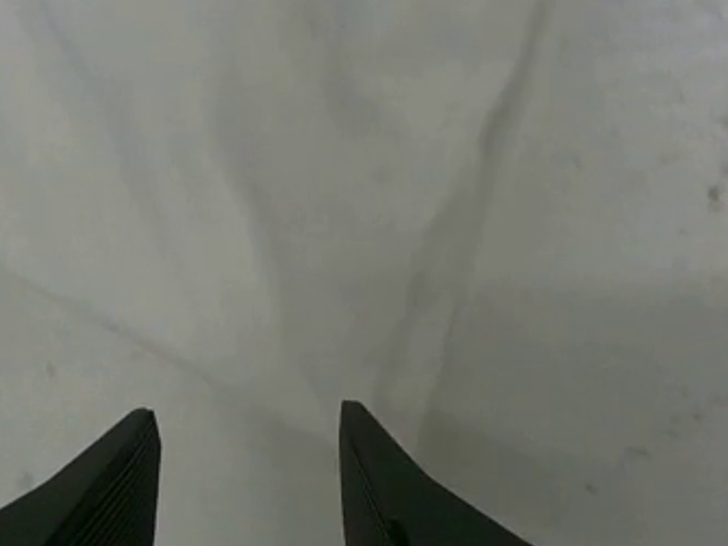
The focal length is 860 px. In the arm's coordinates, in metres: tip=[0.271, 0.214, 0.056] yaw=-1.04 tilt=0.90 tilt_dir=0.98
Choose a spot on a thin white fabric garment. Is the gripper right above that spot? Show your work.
Thin white fabric garment: pixel (172, 44)
Where the gripper would land: (351, 385)
Offset right in the picture ≈ -0.044 m
Offset up in the picture ≈ 0.078 m
Picture right, in the arm's axes = (cos(yaw), sin(yaw)) = (cos(-1.04), sin(-1.04)) = (0.506, -0.862)
Picture up, in the arm's axes = (-sin(yaw), cos(yaw)) = (0.862, 0.506)
Move = offset right · picture right + offset up · picture up = -0.044 · (0.506, -0.862) + 0.078 · (0.862, 0.506) = (0.045, 0.077) m
Target = tip + move = (0.271, 0.214) + (0.045, 0.077) = (0.316, 0.291) m
Length of the move = √(0.045² + 0.077²) = 0.089 m
Lined up (within 0.02 m)? 0.089 ≥ 0.02, so no
